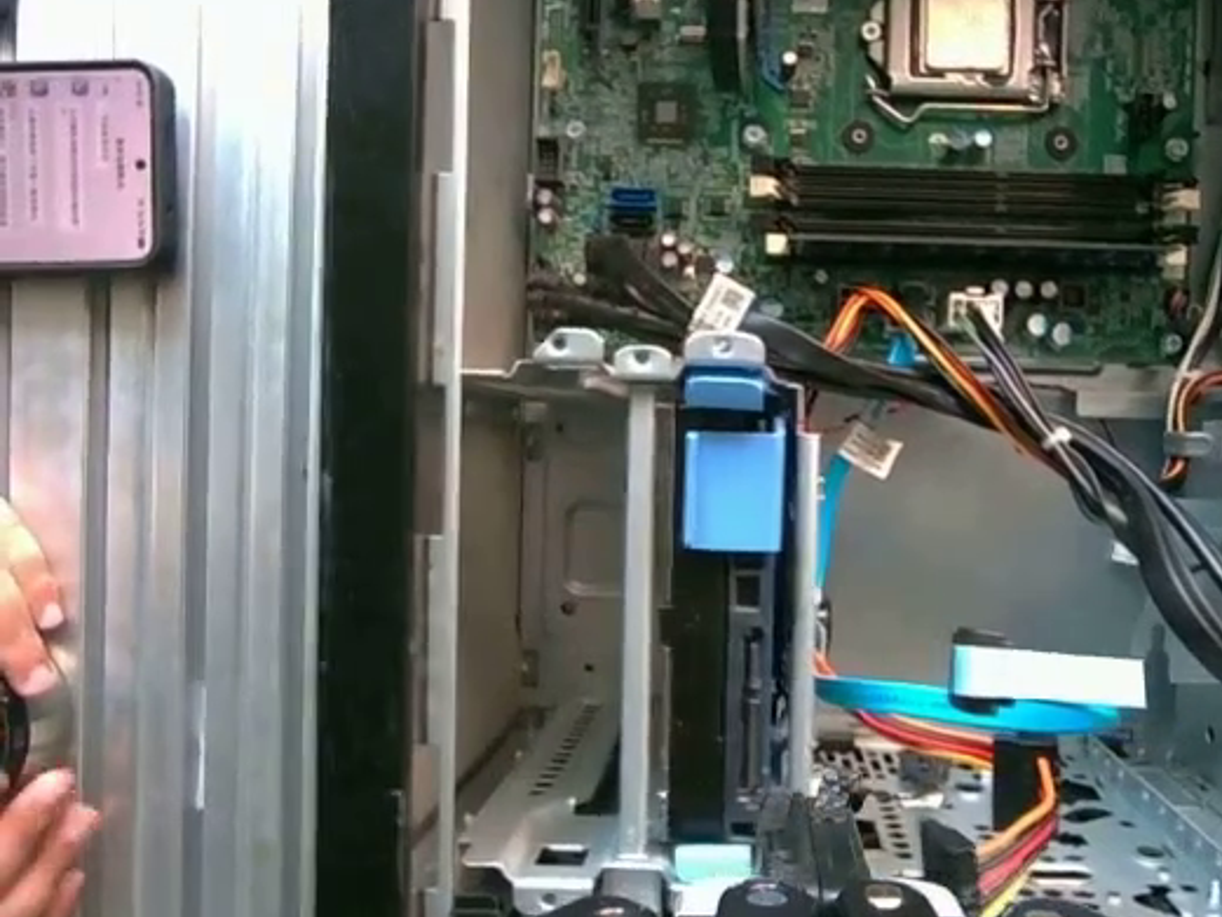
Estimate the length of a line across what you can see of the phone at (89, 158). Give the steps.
True size ≈ 7.8 cm
Opposite edges: (89, 62), (89, 268)
Size in pixels = 268 - 62 = 206 px
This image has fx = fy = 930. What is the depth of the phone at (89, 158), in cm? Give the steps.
Depth = focal length · true size / size in pixels = 930 · 7.8 / 206 = 35.2 cm
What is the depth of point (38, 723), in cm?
36.5
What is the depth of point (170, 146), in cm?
35.1
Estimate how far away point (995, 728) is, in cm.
22.5
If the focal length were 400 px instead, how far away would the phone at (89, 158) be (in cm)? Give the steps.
Depth = focal length · true size / size in pixels = 400 · 7.8 / 206 = 15.1 cm
